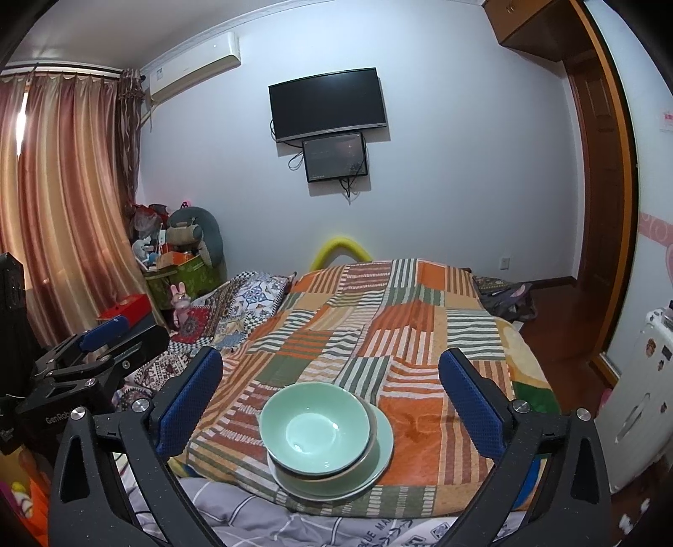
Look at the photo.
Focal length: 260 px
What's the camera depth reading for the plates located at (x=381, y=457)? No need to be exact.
29 centimeters

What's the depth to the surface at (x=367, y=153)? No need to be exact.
154 centimeters

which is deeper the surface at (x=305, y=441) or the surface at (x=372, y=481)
the surface at (x=305, y=441)

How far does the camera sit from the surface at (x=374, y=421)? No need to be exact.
31 centimeters

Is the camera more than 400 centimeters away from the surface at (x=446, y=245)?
no

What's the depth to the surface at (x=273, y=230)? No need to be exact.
182 centimeters

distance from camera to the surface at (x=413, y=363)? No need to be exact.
50 centimeters

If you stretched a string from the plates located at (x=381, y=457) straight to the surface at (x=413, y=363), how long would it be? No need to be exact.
24 centimeters

